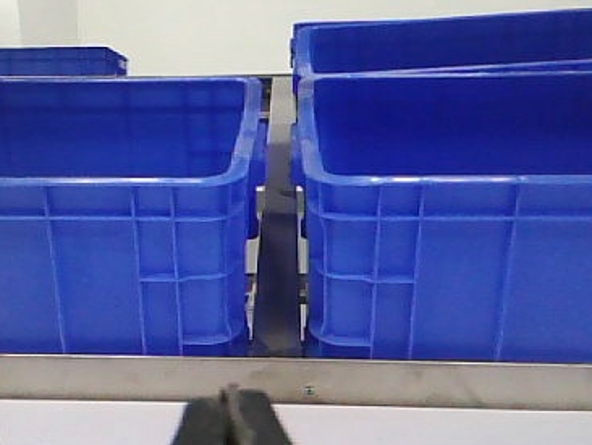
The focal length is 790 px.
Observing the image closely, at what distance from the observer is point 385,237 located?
567mm

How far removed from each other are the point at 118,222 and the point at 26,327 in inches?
4.80

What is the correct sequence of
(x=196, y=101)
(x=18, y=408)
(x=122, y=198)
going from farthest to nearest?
(x=196, y=101), (x=18, y=408), (x=122, y=198)

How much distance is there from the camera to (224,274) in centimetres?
58.4

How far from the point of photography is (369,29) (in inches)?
43.55

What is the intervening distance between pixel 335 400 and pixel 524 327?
147 millimetres

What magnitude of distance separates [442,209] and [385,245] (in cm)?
4.6

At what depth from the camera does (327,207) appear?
562 millimetres

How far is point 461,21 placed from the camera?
1.106 m

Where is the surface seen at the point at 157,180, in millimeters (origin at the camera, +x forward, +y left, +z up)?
(550, 96, 29)

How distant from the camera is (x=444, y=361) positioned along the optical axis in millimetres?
599

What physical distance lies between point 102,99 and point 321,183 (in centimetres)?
37.1

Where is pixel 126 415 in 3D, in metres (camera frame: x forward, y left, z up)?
(0.583, 0.126, -0.144)

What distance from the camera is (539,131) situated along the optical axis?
0.847 m

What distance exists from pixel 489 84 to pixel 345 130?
148 mm

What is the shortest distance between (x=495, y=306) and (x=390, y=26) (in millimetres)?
609

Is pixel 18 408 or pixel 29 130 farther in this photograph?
pixel 29 130

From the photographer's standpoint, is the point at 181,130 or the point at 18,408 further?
the point at 181,130

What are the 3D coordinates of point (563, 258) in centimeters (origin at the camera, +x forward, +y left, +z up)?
(57.5, -18.3, -2.5)

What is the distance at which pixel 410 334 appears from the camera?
599 mm

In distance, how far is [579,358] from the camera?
1.997 feet

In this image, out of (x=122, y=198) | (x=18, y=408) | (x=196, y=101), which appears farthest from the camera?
(x=196, y=101)

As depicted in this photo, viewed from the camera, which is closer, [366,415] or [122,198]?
[122,198]
